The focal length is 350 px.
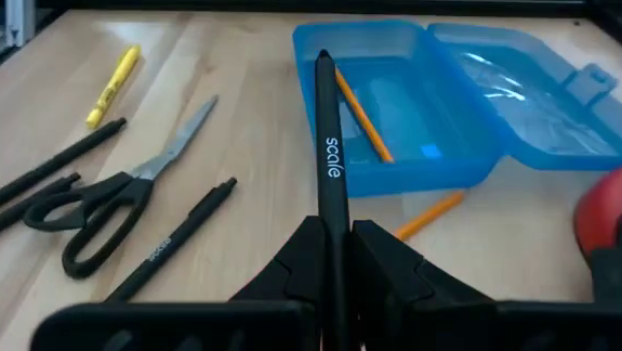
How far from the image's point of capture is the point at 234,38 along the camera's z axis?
41.7 centimetres

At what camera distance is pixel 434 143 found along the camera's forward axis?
29.4 centimetres

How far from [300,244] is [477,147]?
0.243m

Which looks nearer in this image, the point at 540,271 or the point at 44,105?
the point at 540,271

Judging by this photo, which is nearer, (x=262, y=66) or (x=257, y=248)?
(x=257, y=248)

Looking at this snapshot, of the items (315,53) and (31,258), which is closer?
(31,258)

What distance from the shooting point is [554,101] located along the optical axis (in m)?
0.341

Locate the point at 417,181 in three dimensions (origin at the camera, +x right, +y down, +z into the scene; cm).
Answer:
(7.4, 0.4, 24.7)

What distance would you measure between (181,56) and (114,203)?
21.3 centimetres

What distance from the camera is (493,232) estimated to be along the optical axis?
0.779 feet

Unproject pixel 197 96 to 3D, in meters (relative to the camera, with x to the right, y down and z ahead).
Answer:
(-0.111, -0.077, 0.336)

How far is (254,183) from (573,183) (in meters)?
0.242

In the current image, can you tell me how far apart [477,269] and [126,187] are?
0.243 m

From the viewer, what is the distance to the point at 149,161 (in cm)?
27.0

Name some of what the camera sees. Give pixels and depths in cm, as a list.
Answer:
- black pen (330, 173): 10.5 cm
- orange pencil (362, 116): 30.6 cm

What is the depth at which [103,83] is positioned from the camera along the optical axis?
1.142 ft

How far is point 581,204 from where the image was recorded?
245 millimetres

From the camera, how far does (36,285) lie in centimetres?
20.4
